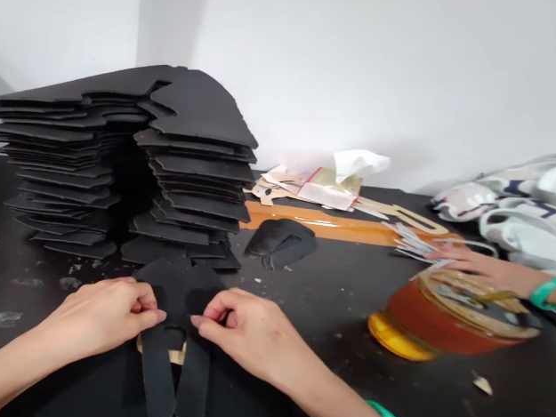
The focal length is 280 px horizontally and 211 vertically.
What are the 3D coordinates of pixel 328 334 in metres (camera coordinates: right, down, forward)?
(0.053, 0.194, 0.370)

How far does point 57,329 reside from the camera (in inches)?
6.60

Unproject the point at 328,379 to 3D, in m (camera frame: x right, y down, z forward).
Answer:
(0.034, 0.173, 0.242)

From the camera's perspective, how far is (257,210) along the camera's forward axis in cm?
56.4

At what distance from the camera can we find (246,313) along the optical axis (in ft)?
0.871

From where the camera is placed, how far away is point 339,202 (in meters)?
0.645

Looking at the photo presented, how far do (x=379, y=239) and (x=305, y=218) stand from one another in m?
0.134

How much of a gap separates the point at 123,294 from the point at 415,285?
29.0 cm

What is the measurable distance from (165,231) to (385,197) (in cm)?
63.2

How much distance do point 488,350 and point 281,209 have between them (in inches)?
14.01

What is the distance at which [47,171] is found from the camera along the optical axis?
9.09 inches

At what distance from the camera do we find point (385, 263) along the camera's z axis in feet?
1.806

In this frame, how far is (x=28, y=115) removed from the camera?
0.188 meters

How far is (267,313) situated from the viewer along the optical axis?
26.7 centimetres

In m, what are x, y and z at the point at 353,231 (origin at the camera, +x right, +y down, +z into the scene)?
(0.128, 0.056, 0.611)

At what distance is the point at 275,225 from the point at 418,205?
1.454ft

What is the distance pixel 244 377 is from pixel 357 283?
0.250 meters

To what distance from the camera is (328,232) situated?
0.583 m
